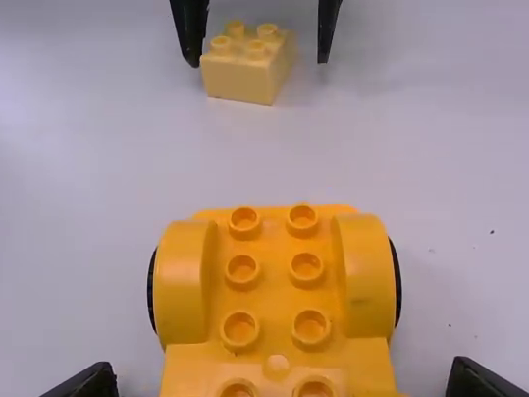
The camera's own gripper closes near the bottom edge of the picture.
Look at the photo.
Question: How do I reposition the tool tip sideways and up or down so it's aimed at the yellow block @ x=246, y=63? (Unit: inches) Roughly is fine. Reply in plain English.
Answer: For the TCP to aim directly at the yellow block @ x=246, y=63, the required in-plane correction is 1 inch to the left and 3 inches up.

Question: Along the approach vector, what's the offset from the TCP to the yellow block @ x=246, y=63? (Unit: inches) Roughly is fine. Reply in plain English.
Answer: The fingertips would draw even with the yellow block @ x=246, y=63 after a forward move of 4 inches.

